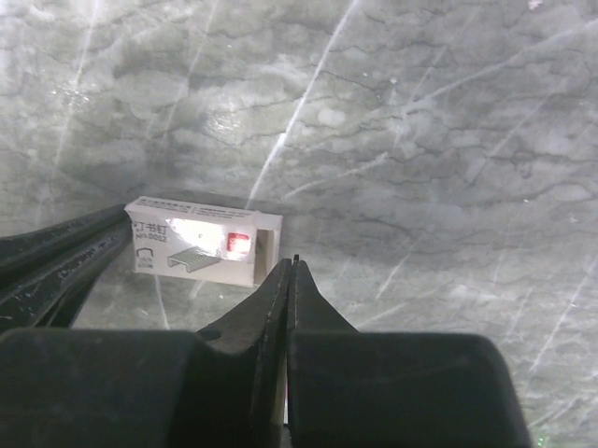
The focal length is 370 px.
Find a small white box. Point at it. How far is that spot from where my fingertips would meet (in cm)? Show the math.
Where the fingertips would meet: at (292, 267), depth ≈ 14.9 cm
Small white box: at (185, 240), depth ≈ 14.9 cm
Forward = object depth - fingertip depth = 14.9 - 14.9 = 0.0 cm
Right of the fingertips ≈ -4.4 cm
Down from the fingertips ≈ -1.1 cm
Distance = √(forward² + right² + down²) = √(0.0² + (-4.4)² + (-1.1)²) = 4.5 cm
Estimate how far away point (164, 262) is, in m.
0.15
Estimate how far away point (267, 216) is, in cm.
15.8
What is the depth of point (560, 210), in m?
0.15
